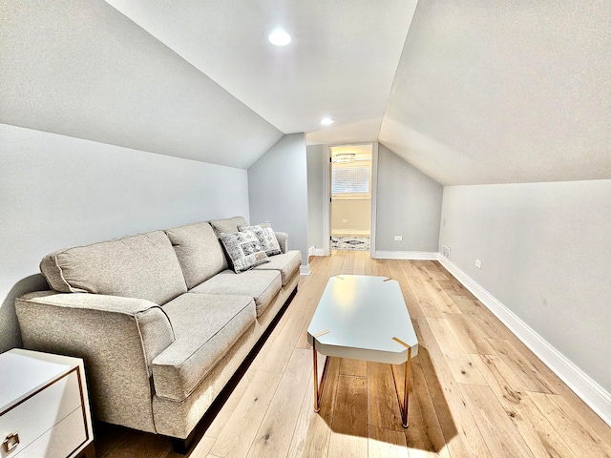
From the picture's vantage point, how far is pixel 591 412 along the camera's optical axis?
144 centimetres

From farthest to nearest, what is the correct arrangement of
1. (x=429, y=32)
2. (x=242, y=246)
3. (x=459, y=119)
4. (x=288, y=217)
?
(x=288, y=217)
(x=242, y=246)
(x=459, y=119)
(x=429, y=32)

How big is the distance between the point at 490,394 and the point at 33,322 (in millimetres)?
2512

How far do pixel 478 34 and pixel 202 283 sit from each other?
238 cm

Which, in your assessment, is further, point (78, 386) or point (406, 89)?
point (406, 89)

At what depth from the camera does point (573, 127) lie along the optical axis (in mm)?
1230

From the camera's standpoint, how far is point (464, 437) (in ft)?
4.29

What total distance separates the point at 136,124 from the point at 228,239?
3.99ft

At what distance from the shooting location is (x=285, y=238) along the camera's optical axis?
10.6ft

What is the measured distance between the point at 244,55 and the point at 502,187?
2.56 metres

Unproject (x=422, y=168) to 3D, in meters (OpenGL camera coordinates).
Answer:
(1.85, 0.96, -4.13)

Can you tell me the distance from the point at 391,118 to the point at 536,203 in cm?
161

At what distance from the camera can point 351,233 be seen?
290 inches

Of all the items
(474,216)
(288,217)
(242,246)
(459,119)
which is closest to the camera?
(459,119)

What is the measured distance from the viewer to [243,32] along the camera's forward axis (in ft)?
4.56

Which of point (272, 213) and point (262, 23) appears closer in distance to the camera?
point (262, 23)

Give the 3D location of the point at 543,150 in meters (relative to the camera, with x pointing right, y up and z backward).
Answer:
(1.40, 0.46, -1.54)

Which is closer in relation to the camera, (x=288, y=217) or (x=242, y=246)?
(x=242, y=246)

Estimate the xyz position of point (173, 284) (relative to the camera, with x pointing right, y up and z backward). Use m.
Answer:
(-0.97, -0.41, -1.93)

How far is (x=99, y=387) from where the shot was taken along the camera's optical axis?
1238mm

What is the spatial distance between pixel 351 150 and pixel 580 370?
216 inches

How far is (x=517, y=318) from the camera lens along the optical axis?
7.29 feet

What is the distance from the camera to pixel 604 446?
4.10 ft
